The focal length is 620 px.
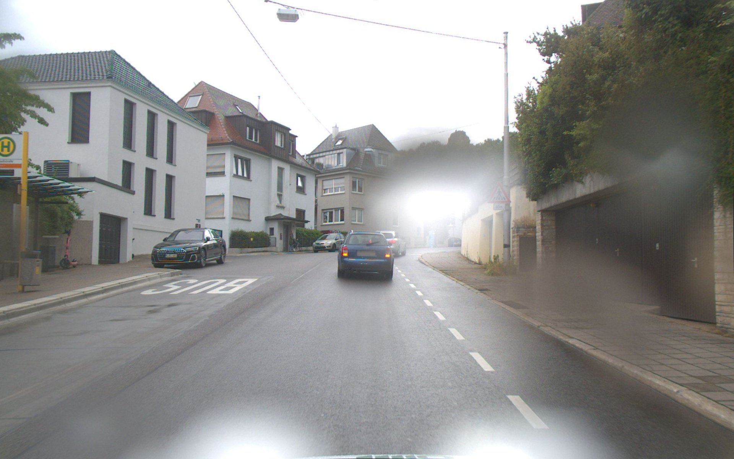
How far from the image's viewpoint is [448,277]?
20.3 m

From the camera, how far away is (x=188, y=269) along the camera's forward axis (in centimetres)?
2338

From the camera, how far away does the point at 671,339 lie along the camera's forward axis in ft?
27.5

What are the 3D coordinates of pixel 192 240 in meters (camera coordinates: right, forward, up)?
(-7.22, 24.73, -0.56)

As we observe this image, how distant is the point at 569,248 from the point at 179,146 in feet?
81.5

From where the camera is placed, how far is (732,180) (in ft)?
27.8

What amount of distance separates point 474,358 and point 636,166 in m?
6.78

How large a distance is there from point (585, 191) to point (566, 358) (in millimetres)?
8485

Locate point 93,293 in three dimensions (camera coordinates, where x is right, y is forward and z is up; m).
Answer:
(-6.18, 13.63, -1.43)

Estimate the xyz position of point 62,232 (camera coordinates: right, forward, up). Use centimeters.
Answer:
(-1042, 2073, -23)

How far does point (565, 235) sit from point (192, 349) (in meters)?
12.8

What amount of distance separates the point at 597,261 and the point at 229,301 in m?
8.99

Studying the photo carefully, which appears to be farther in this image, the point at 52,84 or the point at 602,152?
the point at 52,84

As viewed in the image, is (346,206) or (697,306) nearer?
(697,306)

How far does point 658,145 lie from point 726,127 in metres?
2.21

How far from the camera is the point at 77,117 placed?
2903cm

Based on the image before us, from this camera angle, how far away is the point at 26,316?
1083 cm

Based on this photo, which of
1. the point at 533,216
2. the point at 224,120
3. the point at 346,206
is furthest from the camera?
the point at 346,206

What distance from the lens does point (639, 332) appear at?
938 centimetres

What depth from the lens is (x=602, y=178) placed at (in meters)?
13.7

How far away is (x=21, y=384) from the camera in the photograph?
20.0 ft

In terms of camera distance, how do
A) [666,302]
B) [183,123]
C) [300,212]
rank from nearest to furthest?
[666,302] < [183,123] < [300,212]

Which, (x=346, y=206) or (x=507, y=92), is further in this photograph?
(x=346, y=206)
